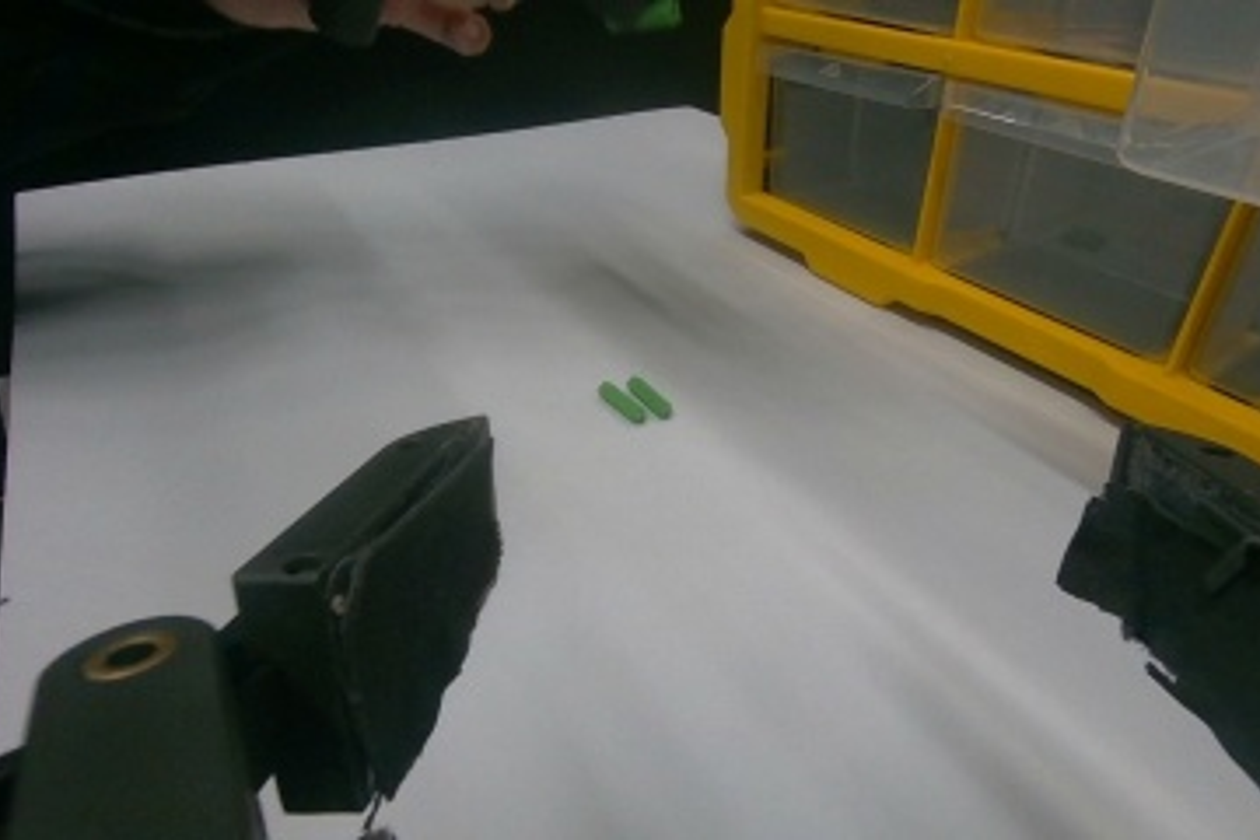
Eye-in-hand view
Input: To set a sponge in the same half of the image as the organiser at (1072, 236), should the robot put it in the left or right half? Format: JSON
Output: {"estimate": "right"}
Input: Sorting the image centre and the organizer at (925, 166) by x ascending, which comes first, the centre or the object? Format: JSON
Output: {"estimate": "the centre"}
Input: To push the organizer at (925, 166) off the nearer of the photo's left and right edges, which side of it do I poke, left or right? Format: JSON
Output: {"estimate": "left"}
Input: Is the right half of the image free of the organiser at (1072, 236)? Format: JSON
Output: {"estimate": "no"}
